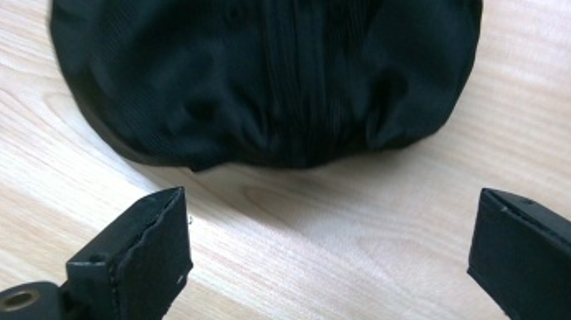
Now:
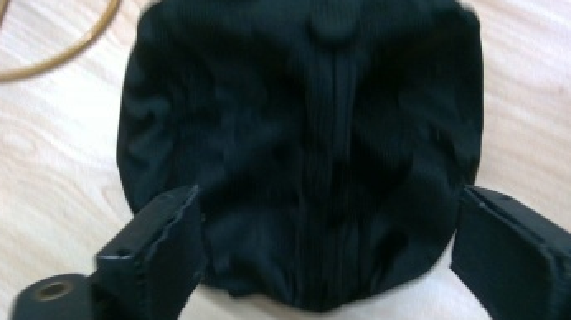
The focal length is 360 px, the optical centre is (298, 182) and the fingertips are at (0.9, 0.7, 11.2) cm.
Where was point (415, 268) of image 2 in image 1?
[419, 116]
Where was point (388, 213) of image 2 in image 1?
[381, 39]
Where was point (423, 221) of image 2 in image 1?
[422, 57]
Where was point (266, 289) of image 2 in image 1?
[235, 145]
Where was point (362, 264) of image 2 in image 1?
[353, 96]
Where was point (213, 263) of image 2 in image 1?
[166, 122]
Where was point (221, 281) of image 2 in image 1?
[180, 146]
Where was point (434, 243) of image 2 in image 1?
[441, 89]
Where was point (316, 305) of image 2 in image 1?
[299, 158]
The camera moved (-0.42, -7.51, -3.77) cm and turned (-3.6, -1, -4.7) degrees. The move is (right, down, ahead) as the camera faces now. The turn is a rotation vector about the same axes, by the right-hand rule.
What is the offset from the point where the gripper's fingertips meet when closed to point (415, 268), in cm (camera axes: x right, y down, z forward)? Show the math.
In image 1: (419, 116)
Lens distortion: small
Without the rotation = (419, 116) rotated by (3.6, 1, 4.7) degrees = (434, 103)
Shift in y = 103 - 268 = -165 px
Pixels from centre = 103 - 182 = -79 px
Depth = (focal length * move down - pixels from centre * move ahead) / shift = (360 * (-7.51) - (-79) * (-3.77)) / (-165) = (-2703.6 - 297.83) / (-165) = -3001.43 / (-165) = 18.2 cm
Right of the camera = (x - centre x) * depth / focal length = (415 - 298) * 18.2 / 360 = 5.9 cm
Down from the camera = (y - centre y) * depth / focal length = (268 - 182) * 18.2 / 360 = 4.3 cm
From the fingertips = (right, down, depth) - fingertips = (5.9, 4.3, 18.2) - (0.9, 0.7, 11.2) = (5.0, 3.6, 7.0) cm
Between the fingers? no
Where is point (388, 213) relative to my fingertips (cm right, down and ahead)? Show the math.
In image 1: (381, 39)
Lens distortion: small
Without the rotation = (381, 39) rotated by (3.6, 1, 4.7) degrees = (403, 19)
Shift in y = 19 - 213 = -194 px
Pixels from centre = 19 - 182 = -163 px
Depth = (focal length * move down - pixels from centre * move ahead) / shift = (360 * (-7.51) - (-163) * (-3.77)) / (-194) = (-2703.6 - 614.51) / (-194) = -3318.11 / (-194) = 17.1 cm
Right of the camera = (x - centre x) * depth / focal length = (388 - 298) * 17.1 / 360 = 4.3 cm
Down from the camera = (y - centre y) * depth / focal length = (213 - 182) * 17.1 / 360 = 1.5 cm
From the fingertips = (right, down, depth) - fingertips = (4.3, 1.5, 17.1) - (0.9, 0.7, 11.2) = (3.4, 0.8, 5.9) cm
Between the fingers? no
